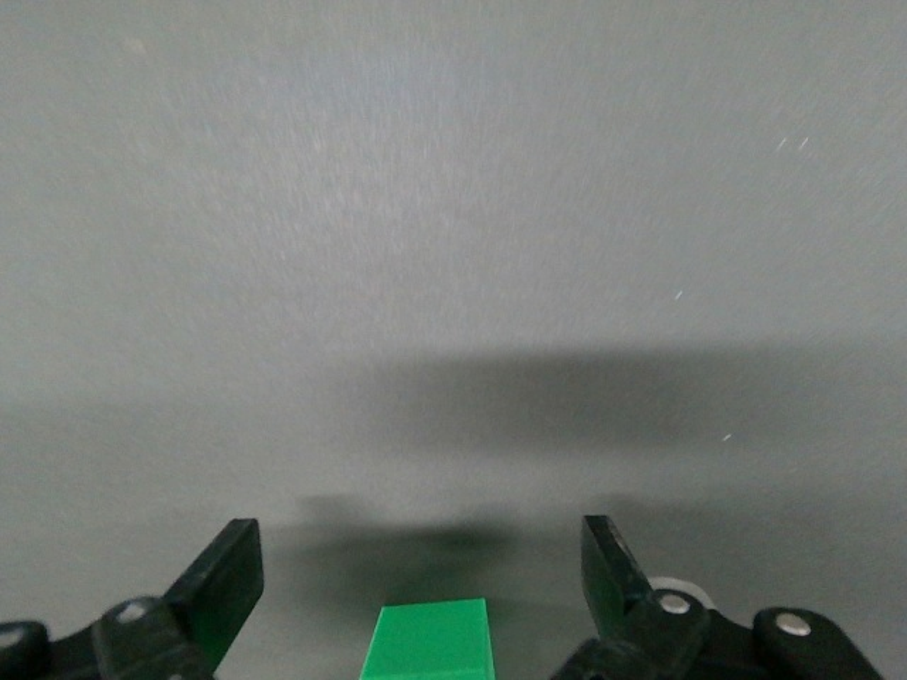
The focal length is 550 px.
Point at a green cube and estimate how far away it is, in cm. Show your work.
Pixel: (440, 638)
Edge pixels: (373, 639), (489, 639)
Size in the image = 489 − 373 = 116 px
Actual size ≈ 3.6 cm
Depth = focal length × actual size ÷ size in the image = 550 × 3.6 ÷ 116 = 17.1 cm
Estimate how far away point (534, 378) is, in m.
0.17
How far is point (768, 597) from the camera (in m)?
0.18
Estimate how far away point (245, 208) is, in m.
0.17
